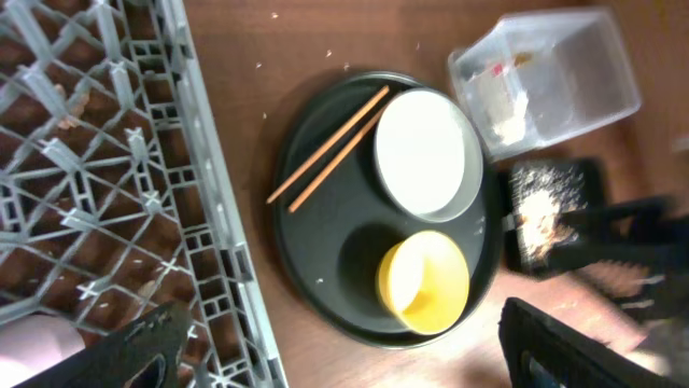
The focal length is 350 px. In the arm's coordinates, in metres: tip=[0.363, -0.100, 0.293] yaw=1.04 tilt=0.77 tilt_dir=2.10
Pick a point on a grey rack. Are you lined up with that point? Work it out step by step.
Grey rack: at (123, 241)
Spot straight below the gripper: (219, 277)
Error right in the image ≈ -0.088 m
Error up in the image ≈ 0.032 m
Image right, in the arm's axes = (cos(yaw), sin(yaw)) = (cos(1.04), sin(1.04)) = (0.506, 0.862)
Image up, in the arm's axes = (-sin(yaw), cos(yaw)) = (-0.862, 0.506)
Move = error right · image right + error up · image up = -0.088 · (0.506, 0.862) + 0.032 · (-0.862, 0.506) = (-0.072, -0.060) m
Target = tip + move = (0.363, -0.100) + (-0.072, -0.060) = (0.291, -0.160) m
Distance to move = √((-0.072)² + (-0.060)²) = 0.094 m
Lined up (within 0.02 m)? 0.094 ≥ 0.02, so no
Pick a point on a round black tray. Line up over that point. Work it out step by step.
Round black tray: at (336, 236)
Spot straight below the gripper: (219, 277)
Error right in the image ≈ 0.134 m
Error up in the image ≈ 0.048 m
Image right, in the arm's axes = (cos(yaw), sin(yaw)) = (cos(1.04), sin(1.04)) = (0.506, 0.862)
Image up, in the arm's axes = (-sin(yaw), cos(yaw)) = (-0.862, 0.506)
Move = error right · image right + error up · image up = 0.134 · (0.506, 0.862) + 0.048 · (-0.862, 0.506) = (0.026, 0.140) m
Target = tip + move = (0.363, -0.100) + (0.026, 0.140) = (0.389, 0.040) m
Distance to move = √(0.026² + 0.140²) = 0.142 m
Already lined up (within 0.02 m)? 0.142 ≥ 0.02, so no
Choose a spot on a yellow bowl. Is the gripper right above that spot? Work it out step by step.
Yellow bowl: at (422, 276)
Spot straight below the gripper: (219, 277)
Error right in the image ≈ 0.260 m
Error up in the image ≈ 0.001 m
Image right, in the arm's axes = (cos(yaw), sin(yaw)) = (cos(1.04), sin(1.04)) = (0.506, 0.862)
Image up, in the arm's axes = (-sin(yaw), cos(yaw)) = (-0.862, 0.506)
Move = error right · image right + error up · image up = 0.260 · (0.506, 0.862) + 0.001 · (-0.862, 0.506) = (0.131, 0.225) m
Target = tip + move = (0.363, -0.100) + (0.131, 0.225) = (0.494, 0.125) m
Distance to move = √(0.131² + 0.225²) = 0.260 m
Lined up (within 0.02 m)? 0.260 ≥ 0.02, so no
